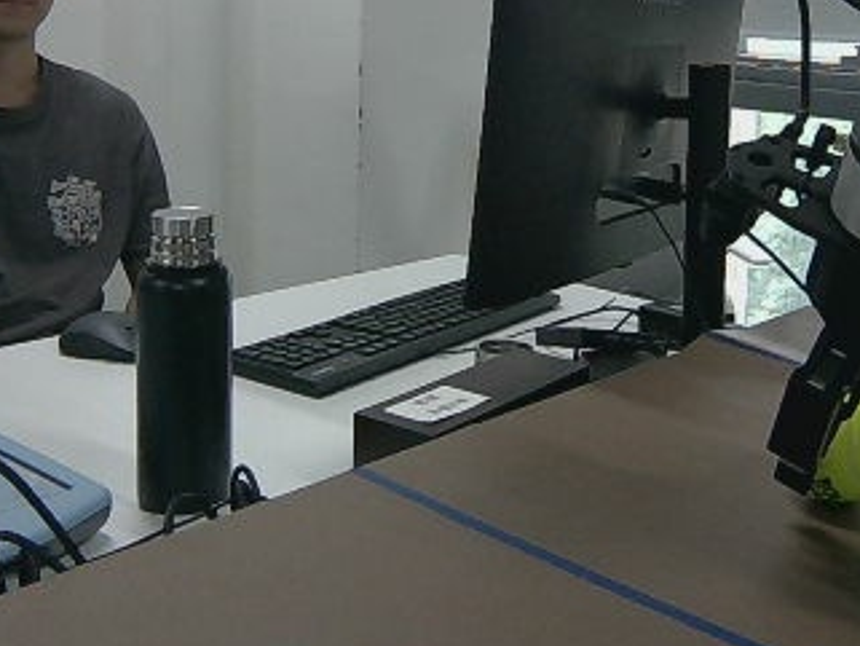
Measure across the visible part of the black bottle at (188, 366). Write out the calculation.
True size ≈ 6.8 cm
Edges: (138, 367), (231, 366)
Size in pixels = √((231 − 138)² + (367 − 366)²) = 93 px
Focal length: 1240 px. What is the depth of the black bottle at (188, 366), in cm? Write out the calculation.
Distance from the camera = focal length × true size / size in pixels = 1240 × 6.8 / 93 = 90.7 cm
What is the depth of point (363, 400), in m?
1.191
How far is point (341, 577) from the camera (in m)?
0.639
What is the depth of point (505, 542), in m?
0.688
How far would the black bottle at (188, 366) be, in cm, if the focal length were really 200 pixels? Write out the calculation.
Distance from the camera = focal length × true size / size in pixels = 200 × 6.8 / 93 = 14.6 cm
